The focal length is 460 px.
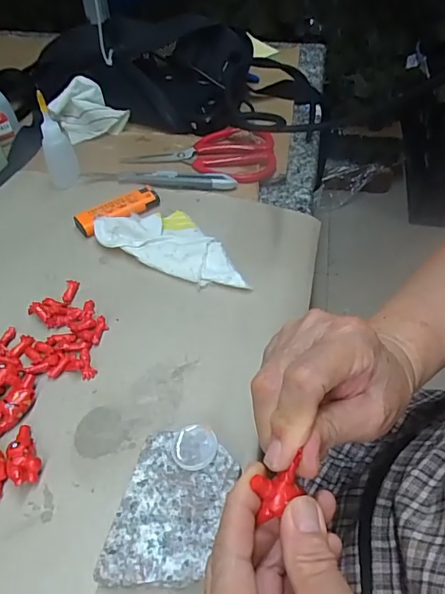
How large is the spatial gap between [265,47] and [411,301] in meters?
0.562

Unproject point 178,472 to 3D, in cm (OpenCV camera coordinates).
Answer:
(-2.5, 10.2, 26.6)

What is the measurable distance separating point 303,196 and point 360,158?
1.325 m

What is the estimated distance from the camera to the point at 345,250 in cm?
150.7

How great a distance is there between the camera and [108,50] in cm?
57.3

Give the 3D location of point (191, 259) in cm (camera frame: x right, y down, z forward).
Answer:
(-2.6, -3.2, 38.9)

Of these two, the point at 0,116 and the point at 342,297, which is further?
the point at 342,297

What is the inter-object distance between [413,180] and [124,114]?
4.393ft

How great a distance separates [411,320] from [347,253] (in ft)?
4.094

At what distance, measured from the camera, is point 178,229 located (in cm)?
42.9

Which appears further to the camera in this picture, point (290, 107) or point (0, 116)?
point (290, 107)

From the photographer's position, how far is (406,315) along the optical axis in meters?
0.303

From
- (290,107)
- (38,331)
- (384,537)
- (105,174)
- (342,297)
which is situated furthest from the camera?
(342,297)

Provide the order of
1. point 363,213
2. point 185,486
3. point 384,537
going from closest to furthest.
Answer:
point 185,486 → point 384,537 → point 363,213

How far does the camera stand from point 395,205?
5.460 ft

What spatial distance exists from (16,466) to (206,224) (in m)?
0.258

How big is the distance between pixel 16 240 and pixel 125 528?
11.63 inches

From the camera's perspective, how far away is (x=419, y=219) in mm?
1551

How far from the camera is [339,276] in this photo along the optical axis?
4.676 ft

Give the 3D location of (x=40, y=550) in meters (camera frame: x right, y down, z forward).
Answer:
(-0.102, 0.142, 0.257)

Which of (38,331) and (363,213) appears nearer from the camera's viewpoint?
(38,331)

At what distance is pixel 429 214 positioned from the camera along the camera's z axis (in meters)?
1.530

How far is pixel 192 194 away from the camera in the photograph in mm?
461
